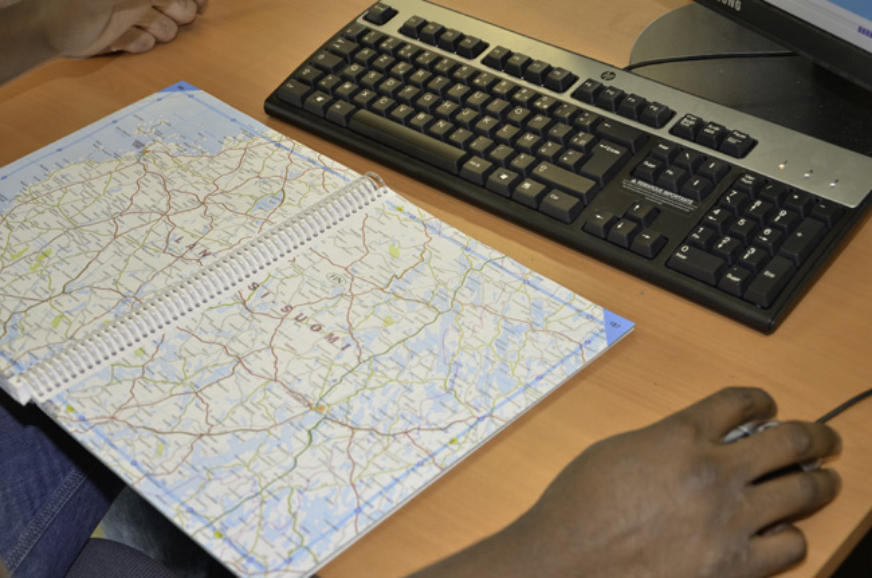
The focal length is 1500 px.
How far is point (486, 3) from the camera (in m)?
1.400
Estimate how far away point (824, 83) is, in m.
1.243
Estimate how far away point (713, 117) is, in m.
1.181
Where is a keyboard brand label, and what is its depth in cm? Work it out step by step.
Location: (659, 195)
Edges: (623, 183), (696, 208)
Apparent size = √((696 − 623)² + (208 − 183)²) = 77 px
Real size ≈ 5.9 cm
Distance = focal length × real size / apparent size = 1500 × 5.9 / 77 = 114.9 cm
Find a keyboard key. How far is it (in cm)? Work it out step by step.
Location: (408, 141)
Edges: (352, 117), (462, 162)
Apparent size = √((462 − 352)² + (162 − 117)²) = 119 px
Real size ≈ 9.7 cm
Distance = focal length × real size / apparent size = 1500 × 9.7 / 119 = 122.3 cm
